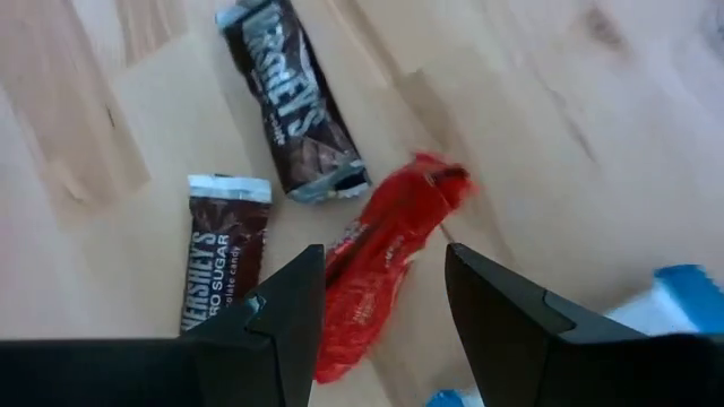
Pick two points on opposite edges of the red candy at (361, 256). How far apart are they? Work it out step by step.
Physical span: about 2.3 cm
Endpoints: (339, 243), (402, 282)
Span in the image = sqrt((402 - 339)^2 + (282 - 243)^2) = 74 px
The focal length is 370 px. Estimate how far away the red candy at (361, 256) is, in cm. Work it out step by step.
Depth = focal length * physical span / span in the image = 370 * 2.3 / 74 = 11.5 cm
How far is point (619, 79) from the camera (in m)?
0.12
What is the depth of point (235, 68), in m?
0.14
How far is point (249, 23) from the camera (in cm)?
13.2
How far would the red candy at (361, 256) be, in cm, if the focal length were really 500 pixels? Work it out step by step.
Depth = focal length * physical span / span in the image = 500 * 2.3 / 74 = 15.5 cm
